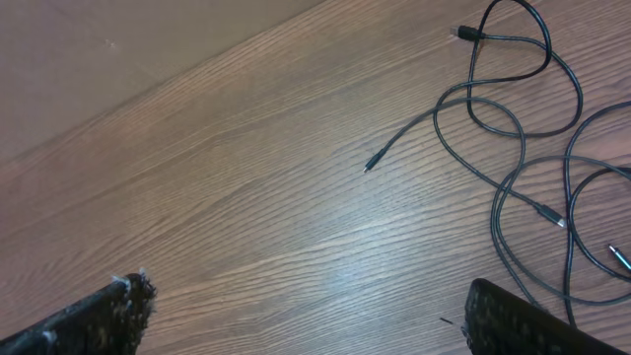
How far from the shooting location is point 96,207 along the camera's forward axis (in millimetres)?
580

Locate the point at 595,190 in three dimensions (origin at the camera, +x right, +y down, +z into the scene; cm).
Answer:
(32.4, 1.7, 36.3)

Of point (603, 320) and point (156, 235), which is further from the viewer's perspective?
point (156, 235)

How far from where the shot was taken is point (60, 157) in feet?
2.104

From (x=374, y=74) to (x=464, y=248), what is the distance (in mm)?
273

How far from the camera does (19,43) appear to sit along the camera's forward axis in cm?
46.1

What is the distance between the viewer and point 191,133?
1.820ft

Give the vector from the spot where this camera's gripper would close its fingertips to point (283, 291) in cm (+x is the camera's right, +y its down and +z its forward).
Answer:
(-4.0, 12.6, 34.8)

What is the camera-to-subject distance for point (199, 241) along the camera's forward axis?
50.0 cm

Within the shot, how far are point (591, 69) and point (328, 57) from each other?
1.131 feet

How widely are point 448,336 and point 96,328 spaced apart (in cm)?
39.9

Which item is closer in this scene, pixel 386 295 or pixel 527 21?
pixel 386 295

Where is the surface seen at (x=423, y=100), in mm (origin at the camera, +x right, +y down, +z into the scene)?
(155, -106, 448)

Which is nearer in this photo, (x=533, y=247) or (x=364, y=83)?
(x=533, y=247)

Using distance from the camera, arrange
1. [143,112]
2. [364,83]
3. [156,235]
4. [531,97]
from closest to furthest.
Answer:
[531,97] < [364,83] < [156,235] < [143,112]

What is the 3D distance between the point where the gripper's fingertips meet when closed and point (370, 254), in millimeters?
341

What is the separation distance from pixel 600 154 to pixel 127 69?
2.310 feet

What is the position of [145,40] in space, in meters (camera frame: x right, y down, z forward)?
(-0.271, -0.218, 0.514)

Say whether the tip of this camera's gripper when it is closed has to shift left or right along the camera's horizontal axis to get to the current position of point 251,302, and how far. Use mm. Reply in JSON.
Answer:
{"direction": "left", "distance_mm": 86}

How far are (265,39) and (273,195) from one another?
278mm

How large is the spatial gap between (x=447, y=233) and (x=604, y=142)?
0.208m

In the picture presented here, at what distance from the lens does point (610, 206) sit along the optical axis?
1.167 ft

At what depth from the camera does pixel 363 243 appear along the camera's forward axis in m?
0.427

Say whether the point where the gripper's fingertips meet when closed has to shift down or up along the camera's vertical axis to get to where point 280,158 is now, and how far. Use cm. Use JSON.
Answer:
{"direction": "up", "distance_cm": 6.1}

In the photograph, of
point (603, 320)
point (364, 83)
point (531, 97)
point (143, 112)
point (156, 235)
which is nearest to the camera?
point (603, 320)

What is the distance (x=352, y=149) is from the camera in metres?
0.462

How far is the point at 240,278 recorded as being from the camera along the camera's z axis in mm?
466
